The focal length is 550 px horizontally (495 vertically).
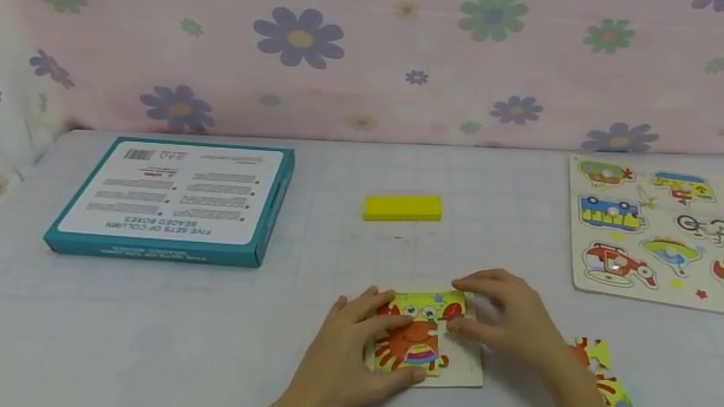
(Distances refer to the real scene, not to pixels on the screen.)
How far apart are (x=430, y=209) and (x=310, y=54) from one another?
0.801ft

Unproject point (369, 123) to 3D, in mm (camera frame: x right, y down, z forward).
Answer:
(10, -117, 721)

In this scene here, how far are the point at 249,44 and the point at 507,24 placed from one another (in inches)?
11.35

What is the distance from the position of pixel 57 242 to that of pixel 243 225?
0.628 feet

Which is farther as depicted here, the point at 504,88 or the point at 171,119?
the point at 171,119

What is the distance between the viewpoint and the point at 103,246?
2.064 ft

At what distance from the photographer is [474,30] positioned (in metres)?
0.56

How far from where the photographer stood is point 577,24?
0.55 m

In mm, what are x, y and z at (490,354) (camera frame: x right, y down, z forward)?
(124, 156, 550)

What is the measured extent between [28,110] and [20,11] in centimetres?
13.7

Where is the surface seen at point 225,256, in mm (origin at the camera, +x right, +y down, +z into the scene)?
(-140, 58, 621)

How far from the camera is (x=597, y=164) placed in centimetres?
70.7

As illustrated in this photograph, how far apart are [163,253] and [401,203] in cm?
26.0

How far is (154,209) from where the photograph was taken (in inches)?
25.39

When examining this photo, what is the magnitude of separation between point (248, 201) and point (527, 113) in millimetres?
354

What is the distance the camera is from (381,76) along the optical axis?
25.26 inches

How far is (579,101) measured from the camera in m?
0.65

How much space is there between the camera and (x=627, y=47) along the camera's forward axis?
566 mm

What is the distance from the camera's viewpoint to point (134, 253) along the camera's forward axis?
2.058ft
